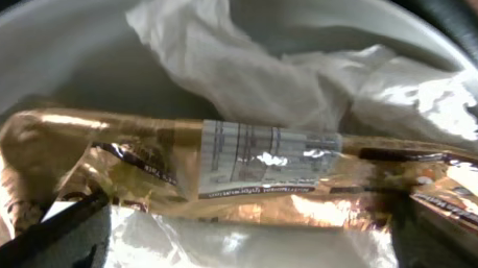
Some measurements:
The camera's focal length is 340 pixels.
Operator: Is the plate at (57,49) left or right of the gripper, and by how much in inches?
Robot: 1.9 in left.
Operator: Along the approach direction, how far must the gripper still advance to reach the plate at (57,49) in inches?
Robot: 0.4 in.
